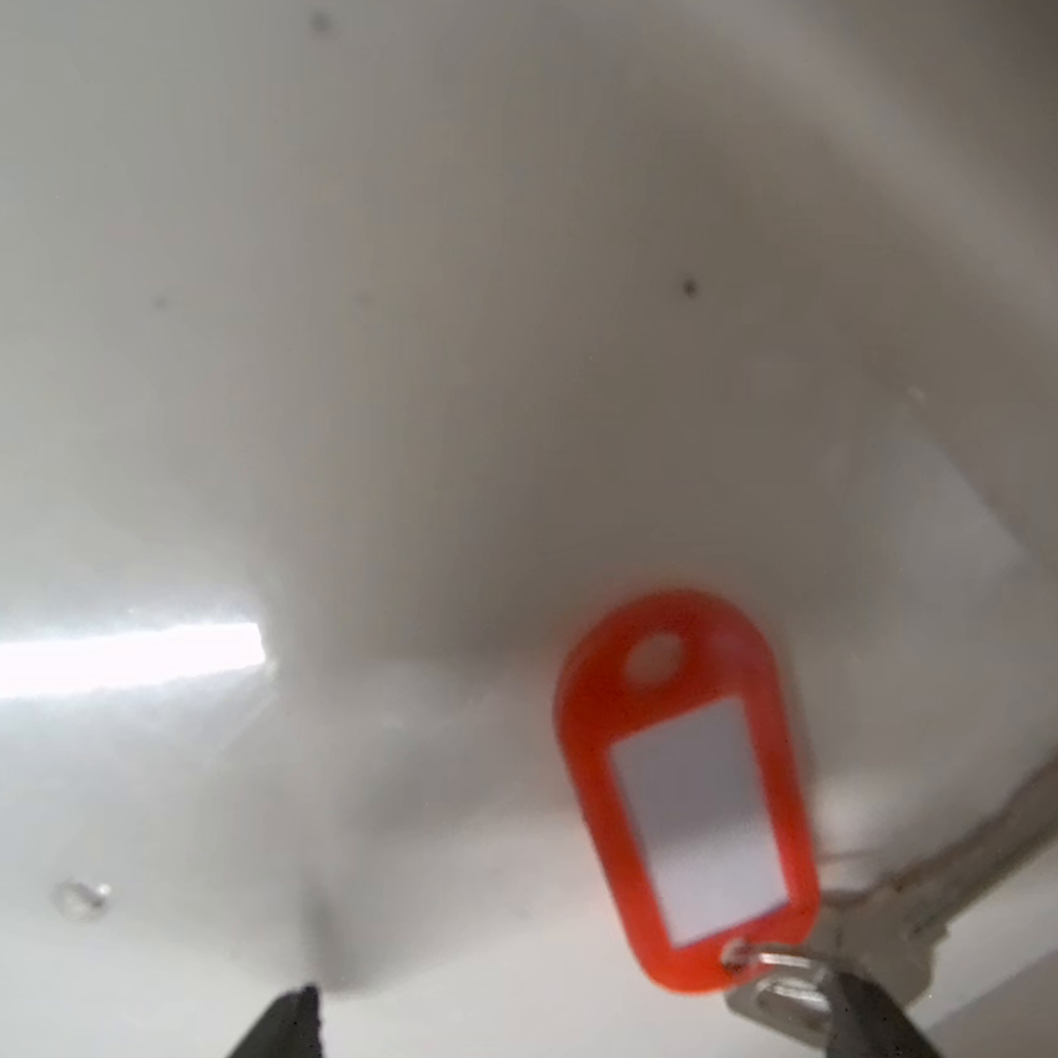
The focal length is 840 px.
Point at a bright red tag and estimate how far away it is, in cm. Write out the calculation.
Position in the image: (671, 686)
Endpoints: (634, 601), (746, 939)
Apparent size = sqrt((746 - 634)^2 + (939 - 601)^2) = 356 px
Physical size ≈ 4.6 cm
Distance = focal length * physical size / apparent size = 840 * 4.6 / 356 = 10.9 cm
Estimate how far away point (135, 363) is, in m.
0.075
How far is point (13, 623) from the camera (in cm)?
8.2
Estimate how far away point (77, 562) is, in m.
0.081
